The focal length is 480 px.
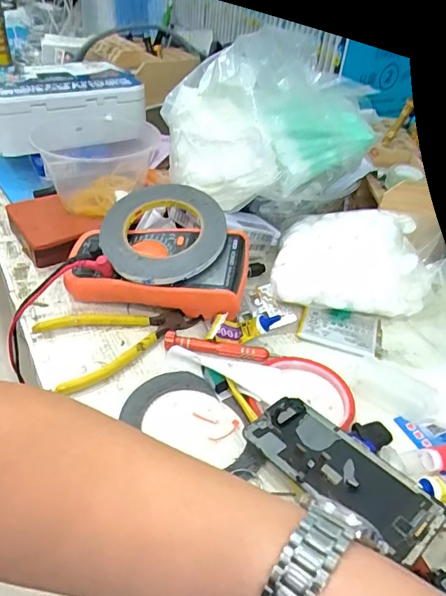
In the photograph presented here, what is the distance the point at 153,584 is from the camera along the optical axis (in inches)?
8.46

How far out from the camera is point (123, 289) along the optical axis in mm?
468

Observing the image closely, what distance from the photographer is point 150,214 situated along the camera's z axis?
56.7 cm

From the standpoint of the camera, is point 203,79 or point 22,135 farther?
point 22,135

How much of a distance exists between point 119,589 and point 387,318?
381 mm

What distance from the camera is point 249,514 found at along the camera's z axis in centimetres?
20.6

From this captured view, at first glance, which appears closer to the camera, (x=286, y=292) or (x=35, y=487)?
(x=35, y=487)

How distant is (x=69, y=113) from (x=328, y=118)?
356 mm

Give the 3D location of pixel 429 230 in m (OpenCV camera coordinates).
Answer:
(0.248, -0.081, 0.573)

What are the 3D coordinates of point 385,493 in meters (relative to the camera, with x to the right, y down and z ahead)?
(0.113, 0.136, 0.331)

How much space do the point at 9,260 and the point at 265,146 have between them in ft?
1.035

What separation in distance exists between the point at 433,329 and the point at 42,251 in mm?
433

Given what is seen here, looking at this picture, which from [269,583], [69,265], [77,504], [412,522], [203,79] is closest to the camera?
[269,583]

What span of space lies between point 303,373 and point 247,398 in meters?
0.063

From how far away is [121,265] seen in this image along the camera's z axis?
46.3cm

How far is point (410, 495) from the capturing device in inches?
13.09

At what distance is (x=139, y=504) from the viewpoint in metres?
0.219

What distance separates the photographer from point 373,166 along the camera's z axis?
1.950 feet

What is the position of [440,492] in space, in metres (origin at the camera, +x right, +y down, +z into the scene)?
(0.157, 0.139, 0.343)

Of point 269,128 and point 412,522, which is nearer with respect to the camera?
point 412,522

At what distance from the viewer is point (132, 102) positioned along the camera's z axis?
0.701 m

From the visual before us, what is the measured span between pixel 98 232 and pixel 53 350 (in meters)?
0.131

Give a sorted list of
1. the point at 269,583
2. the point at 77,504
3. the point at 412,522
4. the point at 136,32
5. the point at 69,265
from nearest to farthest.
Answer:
the point at 269,583, the point at 77,504, the point at 412,522, the point at 69,265, the point at 136,32
